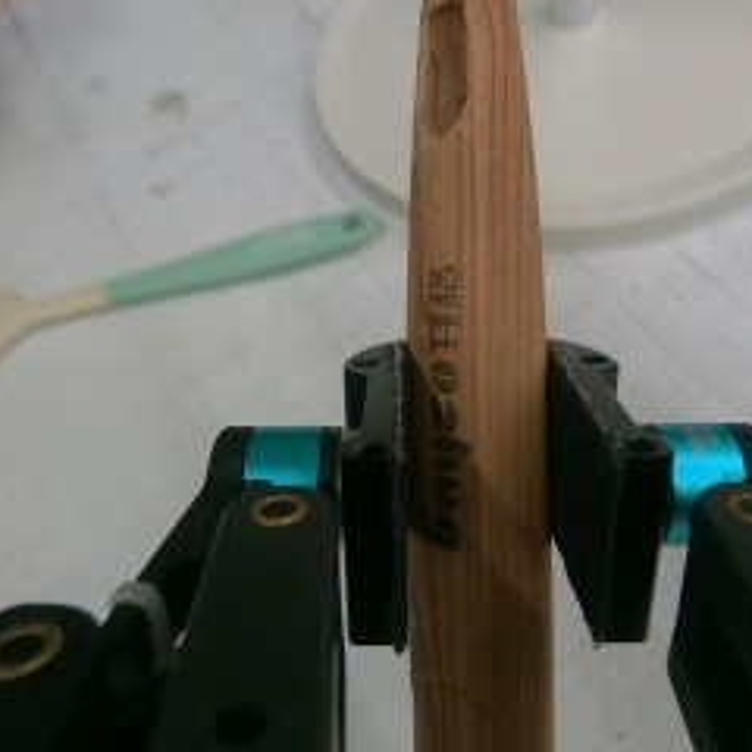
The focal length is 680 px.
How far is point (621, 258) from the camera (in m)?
0.215
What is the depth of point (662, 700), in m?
0.156
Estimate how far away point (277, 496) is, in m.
0.071
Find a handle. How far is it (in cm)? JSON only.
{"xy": [477, 314], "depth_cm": 9.1}
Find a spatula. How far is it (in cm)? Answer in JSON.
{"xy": [117, 299], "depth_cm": 25.7}
